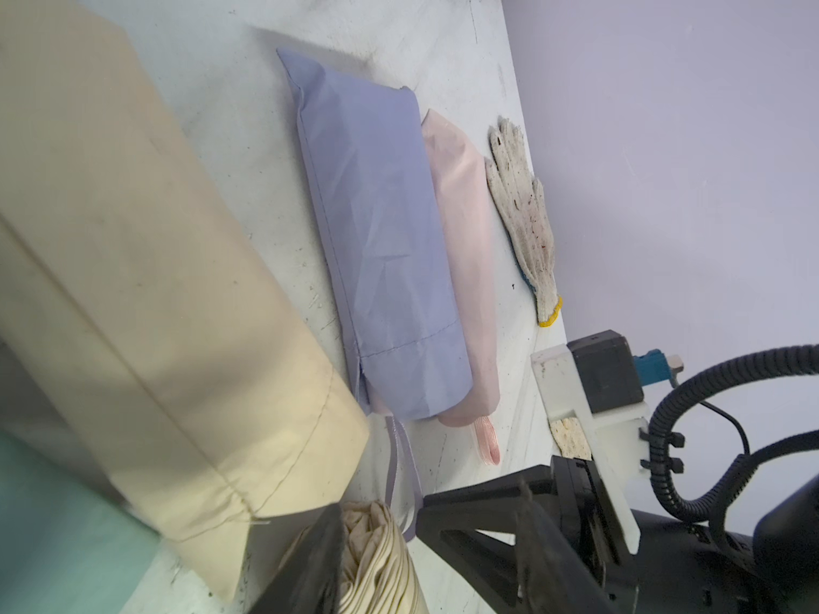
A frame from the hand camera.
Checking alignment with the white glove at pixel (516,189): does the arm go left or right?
Should be right.
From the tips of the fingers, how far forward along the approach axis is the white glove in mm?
Looks like 360mm.
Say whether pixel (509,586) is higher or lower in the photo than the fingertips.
In the photo, pixel (509,586) appears lower than the fingertips.
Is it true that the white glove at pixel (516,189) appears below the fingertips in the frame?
No.
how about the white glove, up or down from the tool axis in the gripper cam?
Shift up, then it points at the white glove.
